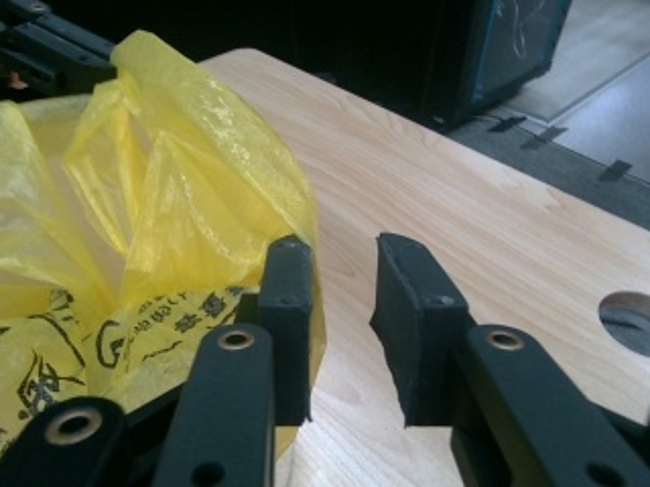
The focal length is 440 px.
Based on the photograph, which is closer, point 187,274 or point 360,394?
point 187,274

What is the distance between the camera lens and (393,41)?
1.363 meters

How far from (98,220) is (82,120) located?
3.9 centimetres

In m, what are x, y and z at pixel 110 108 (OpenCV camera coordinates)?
(-0.083, -0.052, 0.167)

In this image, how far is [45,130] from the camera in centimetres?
16.6

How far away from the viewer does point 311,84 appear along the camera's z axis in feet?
1.705

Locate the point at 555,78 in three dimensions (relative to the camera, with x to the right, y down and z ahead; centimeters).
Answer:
(93.5, -67.3, 182.1)

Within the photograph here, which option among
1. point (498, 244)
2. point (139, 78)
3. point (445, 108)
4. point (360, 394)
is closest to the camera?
point (139, 78)

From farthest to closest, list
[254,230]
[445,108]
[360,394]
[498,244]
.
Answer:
[445,108]
[498,244]
[360,394]
[254,230]

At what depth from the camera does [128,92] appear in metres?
0.168

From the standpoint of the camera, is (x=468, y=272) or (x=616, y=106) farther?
(x=616, y=106)

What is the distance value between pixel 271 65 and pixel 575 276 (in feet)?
1.405

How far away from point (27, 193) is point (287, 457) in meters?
0.170

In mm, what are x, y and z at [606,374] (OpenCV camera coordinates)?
(157, 73, 252)

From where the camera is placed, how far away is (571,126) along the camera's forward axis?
1576 millimetres

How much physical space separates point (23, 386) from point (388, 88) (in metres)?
1.502

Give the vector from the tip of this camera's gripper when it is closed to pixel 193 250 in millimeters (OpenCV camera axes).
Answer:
(-48, -4, 34)

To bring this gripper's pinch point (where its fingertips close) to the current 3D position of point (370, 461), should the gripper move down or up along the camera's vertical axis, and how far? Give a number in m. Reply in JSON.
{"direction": "down", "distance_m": 0.103}

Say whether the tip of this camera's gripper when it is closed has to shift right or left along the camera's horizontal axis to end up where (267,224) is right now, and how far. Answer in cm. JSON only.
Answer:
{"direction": "left", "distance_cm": 2.1}

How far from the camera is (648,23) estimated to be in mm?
2182

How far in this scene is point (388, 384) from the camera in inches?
9.87

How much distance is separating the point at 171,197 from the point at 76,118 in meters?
0.061

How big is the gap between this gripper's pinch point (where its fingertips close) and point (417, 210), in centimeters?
25.4

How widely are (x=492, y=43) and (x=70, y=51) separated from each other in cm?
150.5

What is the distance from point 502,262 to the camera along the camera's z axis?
313 millimetres

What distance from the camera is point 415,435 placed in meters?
0.230

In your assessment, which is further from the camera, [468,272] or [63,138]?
[468,272]
